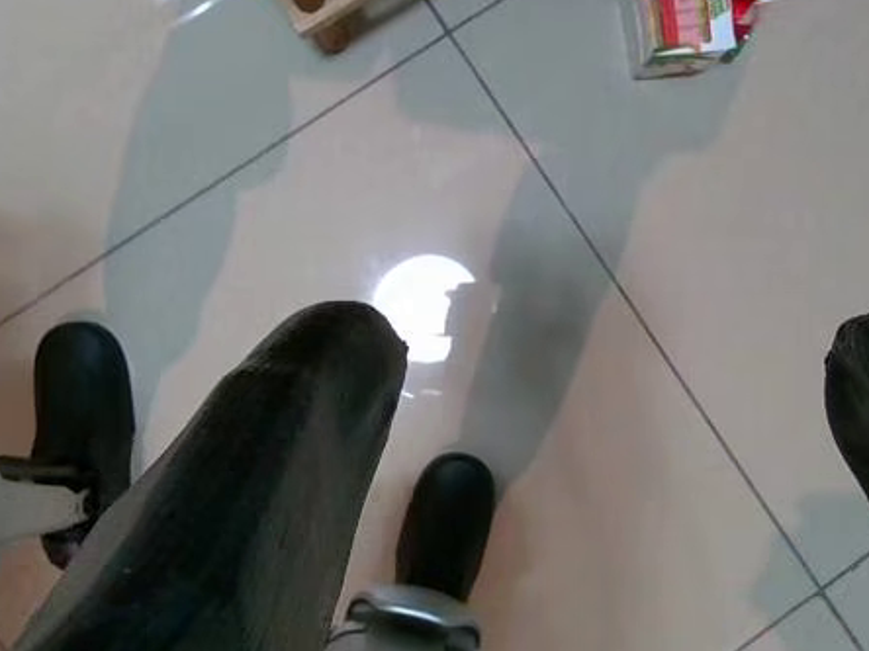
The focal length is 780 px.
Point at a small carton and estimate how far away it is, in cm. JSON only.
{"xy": [697, 10], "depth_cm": 61.9}
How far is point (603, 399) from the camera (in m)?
0.670
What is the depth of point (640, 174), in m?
0.680
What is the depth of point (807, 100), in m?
0.693
